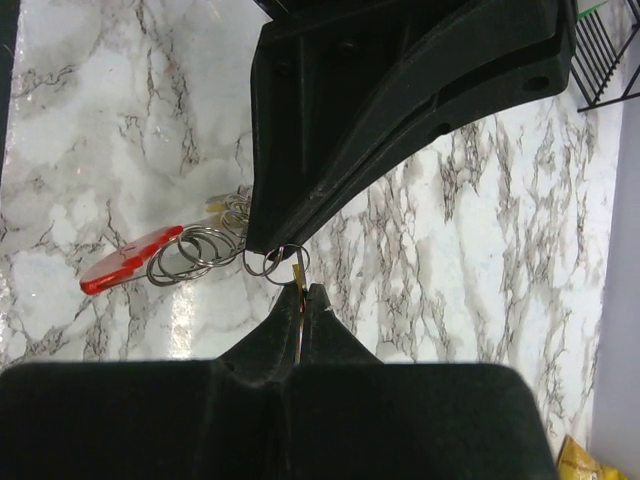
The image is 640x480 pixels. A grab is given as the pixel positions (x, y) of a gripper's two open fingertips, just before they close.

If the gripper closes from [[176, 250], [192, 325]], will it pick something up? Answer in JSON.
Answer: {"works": false, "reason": "finger_hits_object"}

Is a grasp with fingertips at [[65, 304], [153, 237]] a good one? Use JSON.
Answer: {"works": false, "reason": "slips"}

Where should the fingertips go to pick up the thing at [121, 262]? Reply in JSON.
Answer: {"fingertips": [[133, 214], [163, 295]]}

